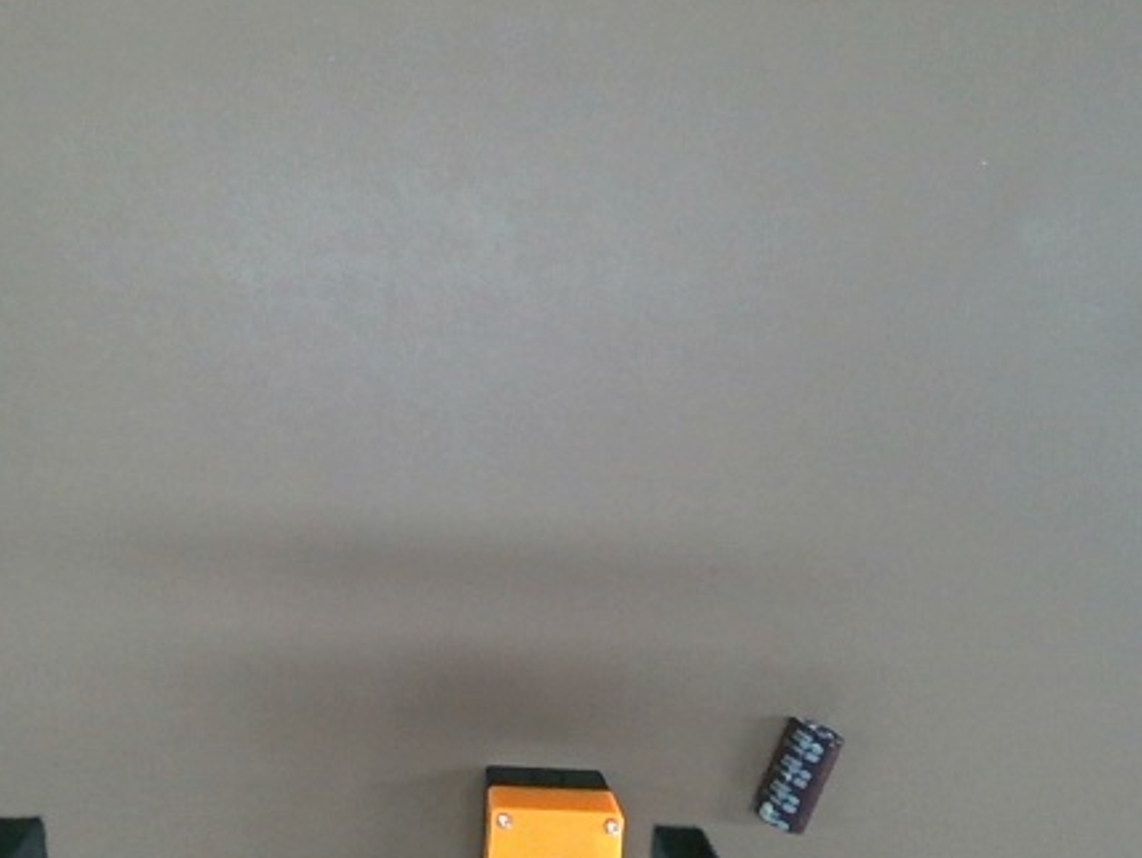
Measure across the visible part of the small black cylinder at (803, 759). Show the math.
Physical size ~ 6.5 cm
Endpoints: (773, 824), (820, 723)
Size in the image = sqrt((820 - 773)**2 + (824 - 723)**2) = 111 px
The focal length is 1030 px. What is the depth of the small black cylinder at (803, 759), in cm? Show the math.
Depth = focal length * physical size / size in the image = 1030 * 6.5 / 111 = 60.3 cm
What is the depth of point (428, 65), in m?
0.57
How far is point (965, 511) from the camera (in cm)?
59.8
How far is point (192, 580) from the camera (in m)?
0.60
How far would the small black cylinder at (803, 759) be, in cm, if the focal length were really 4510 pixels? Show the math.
Depth = focal length * physical size / size in the image = 4510 * 6.5 / 111 = 264.1 cm
